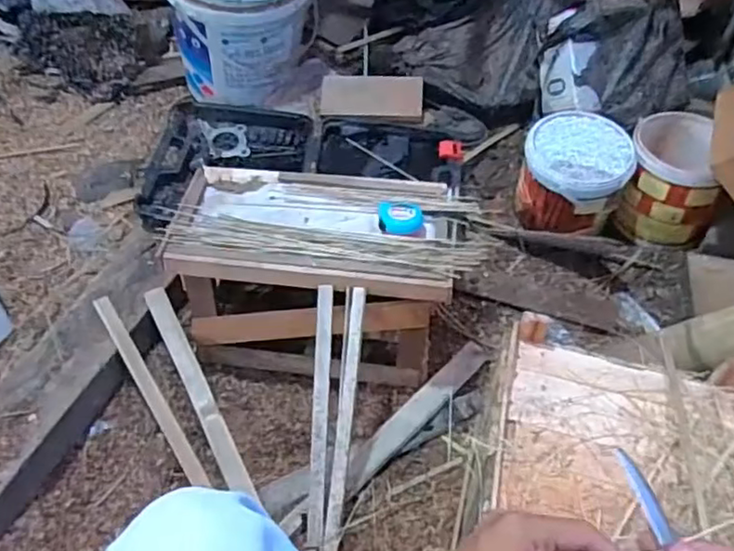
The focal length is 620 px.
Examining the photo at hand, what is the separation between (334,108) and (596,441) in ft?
2.82

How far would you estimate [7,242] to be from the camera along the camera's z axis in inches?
42.90

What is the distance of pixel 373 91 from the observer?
1259 millimetres

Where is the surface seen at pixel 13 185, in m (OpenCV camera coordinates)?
(-0.670, -0.171, 1.172)

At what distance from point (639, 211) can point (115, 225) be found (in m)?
0.95

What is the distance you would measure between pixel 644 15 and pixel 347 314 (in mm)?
922

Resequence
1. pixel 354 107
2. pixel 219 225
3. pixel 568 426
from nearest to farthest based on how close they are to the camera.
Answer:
pixel 568 426, pixel 219 225, pixel 354 107

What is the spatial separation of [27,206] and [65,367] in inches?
16.65

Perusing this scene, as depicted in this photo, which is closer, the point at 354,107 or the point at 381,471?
the point at 381,471

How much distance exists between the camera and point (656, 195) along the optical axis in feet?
3.54

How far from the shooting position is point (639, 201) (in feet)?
3.62

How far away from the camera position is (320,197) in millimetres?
931

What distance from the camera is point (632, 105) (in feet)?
4.12

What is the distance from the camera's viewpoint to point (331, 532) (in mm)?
809

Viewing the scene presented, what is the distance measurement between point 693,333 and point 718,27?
1028 millimetres

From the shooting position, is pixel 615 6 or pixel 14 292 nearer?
pixel 14 292

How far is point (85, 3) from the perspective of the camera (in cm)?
131.7

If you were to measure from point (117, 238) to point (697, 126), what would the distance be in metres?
1.06

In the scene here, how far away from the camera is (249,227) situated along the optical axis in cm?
86.9

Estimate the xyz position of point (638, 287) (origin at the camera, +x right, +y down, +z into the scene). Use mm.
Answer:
(474, 20, 1094)

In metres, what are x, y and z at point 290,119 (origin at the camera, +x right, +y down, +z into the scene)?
(-0.155, -0.316, 1.244)

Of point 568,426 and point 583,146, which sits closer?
point 568,426

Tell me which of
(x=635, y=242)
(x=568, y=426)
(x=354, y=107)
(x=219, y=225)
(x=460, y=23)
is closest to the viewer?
(x=568, y=426)
